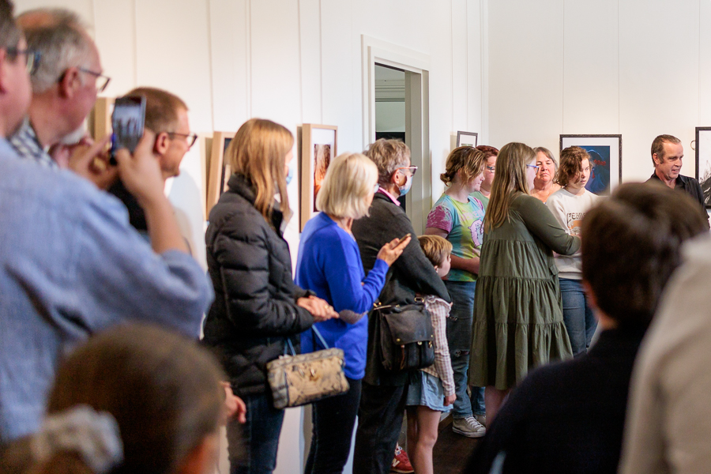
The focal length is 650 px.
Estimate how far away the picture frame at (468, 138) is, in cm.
648.4
